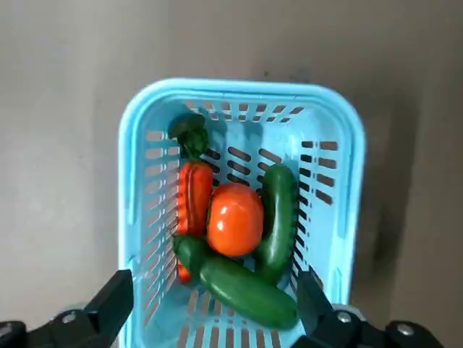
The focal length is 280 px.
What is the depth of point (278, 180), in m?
0.347
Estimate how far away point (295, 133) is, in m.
0.346
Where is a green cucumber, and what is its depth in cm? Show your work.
Location: (241, 290)
Edge pixels: (173, 246), (294, 324)
Size in the image = sqrt((294 - 173)^2 + (324 - 246)^2) = 144 px
Physical size: about 16.6 cm
Depth = focal length * physical size / size in the image = 280 * 16.6 / 144 = 32.3 cm
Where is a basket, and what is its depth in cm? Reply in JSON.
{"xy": [304, 127], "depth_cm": 30.4}
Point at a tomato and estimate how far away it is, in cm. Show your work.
Location: (235, 225)
Edge pixels: (231, 256), (240, 183)
Size in the image = sqrt((240 - 231)^2 + (256 - 183)^2) = 74 px
Physical size: about 8.5 cm
Depth = focal length * physical size / size in the image = 280 * 8.5 / 74 = 32.2 cm
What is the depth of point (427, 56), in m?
0.357
